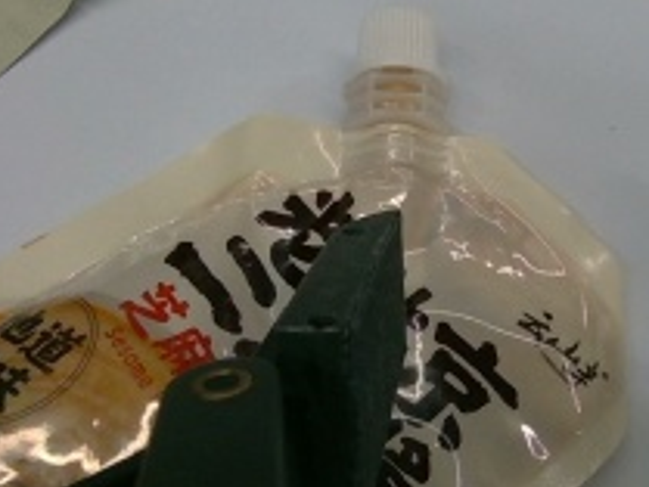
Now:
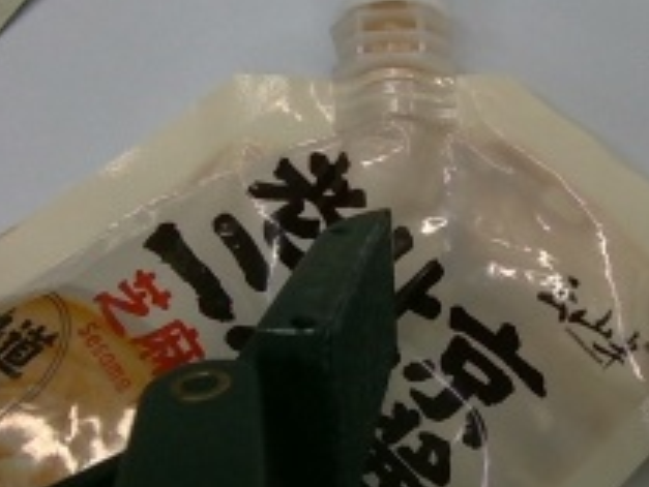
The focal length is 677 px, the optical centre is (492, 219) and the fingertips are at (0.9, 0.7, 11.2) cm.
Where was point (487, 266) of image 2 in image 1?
[471, 294]
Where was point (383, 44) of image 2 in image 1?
[390, 103]
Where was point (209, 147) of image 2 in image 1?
[226, 176]
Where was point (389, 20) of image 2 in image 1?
[398, 83]
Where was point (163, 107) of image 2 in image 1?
[182, 137]
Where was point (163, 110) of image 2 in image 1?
[182, 139]
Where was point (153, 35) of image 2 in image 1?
[174, 72]
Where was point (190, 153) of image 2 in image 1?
[208, 180]
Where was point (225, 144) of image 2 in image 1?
[240, 175]
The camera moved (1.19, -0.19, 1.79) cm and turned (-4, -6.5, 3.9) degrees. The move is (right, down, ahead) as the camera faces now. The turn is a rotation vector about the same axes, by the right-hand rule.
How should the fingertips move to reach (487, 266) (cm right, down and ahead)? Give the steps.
In image 1: (471, 294)
Lens distortion: small
Corrected for the turn = (471, 294) rotated by (4, 6.5, -3.9) degrees = (551, 245)
Shift in x = 551 − 487 = 64 px
Pixels from centre = 551 − 492 = 59 px
Depth = (focal length × move right − pixels from centre × move ahead) ÷ shift = (677 × 1.19 − 59 × 1.79) ÷ 64 = (805.63 − 105.61) ÷ 64 = 700.02 ÷ 64 = 10.9 cm
Right of the camera = (x − centre x) × depth ÷ focal length = (487 − 492) × 10.9 ÷ 677 = -0.1 cm
Down from the camera = (y − centre y) × depth ÷ focal length = (266 − 219) × 10.9 ÷ 677 = 0.8 cm
From the fingertips = (right, down, depth) − fingertips = (-0.1, 0.8, 10.9) − (0.9, 0.7, 11.2) = (-1.0, 0.1, -0.3) cm
Between the fingers? yes
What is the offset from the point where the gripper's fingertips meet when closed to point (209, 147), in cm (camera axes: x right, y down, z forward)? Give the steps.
In image 1: (226, 176)
Lens distortion: small
Corrected for the turn = (226, 176) rotated by (4, 6.5, -3.9) degrees = (306, 146)
Shift in x = 306 − 209 = 97 px
Pixels from centre = 306 − 492 = -186 px
Depth = (focal length × move right − pixels from centre × move ahead) ÷ shift = (677 × 1.19 − (-186) × 1.79) ÷ 97 = (805.63 − (-332.94)) ÷ 97 = 1138.57 ÷ 97 = 11.7 cm
Right of the camera = (x − centre x) × depth ÷ focal length = (209 − 492) × 11.7 ÷ 677 = -4.9 cm
Down from the camera = (y − centre y) × depth ÷ focal length = (147 − 219) × 11.7 ÷ 677 = -1.2 cm
From the fingertips = (right, down, depth) − fingertips = (-4.9, -1.2, 11.7) − (0.9, 0.7, 11.2) = (-5.8, -1.9, 0.5) cm
Between the fingers? no
